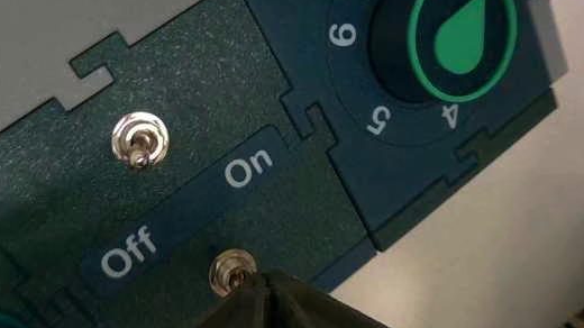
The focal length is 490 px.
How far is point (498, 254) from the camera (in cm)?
33.0
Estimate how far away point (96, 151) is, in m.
0.141
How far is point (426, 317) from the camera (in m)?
0.320
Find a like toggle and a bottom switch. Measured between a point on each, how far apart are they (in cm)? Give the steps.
Like toggle: at (138, 139), depth ≈ 14.4 cm
Bottom switch: at (229, 271), depth ≈ 16.3 cm
Offset across the image ≈ 4.9 cm
Depth offset = 16.3 − 14.4 = 1.9 cm
Straight-line distance = √(offset across the image² + depth offset²) = √(4.9² + 1.9²) = 5.3 cm
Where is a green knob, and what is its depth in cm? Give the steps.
Location: (454, 23)
Edge pixels: (375, 14), (517, 20)
Span in the image = √((517 − 375)² + (20 − 14)²) = 142 px
Actual span ≈ 4.5 cm
Depth = focal length × actual span / span in the image = 490 × 4.5 / 142 = 15.5 cm
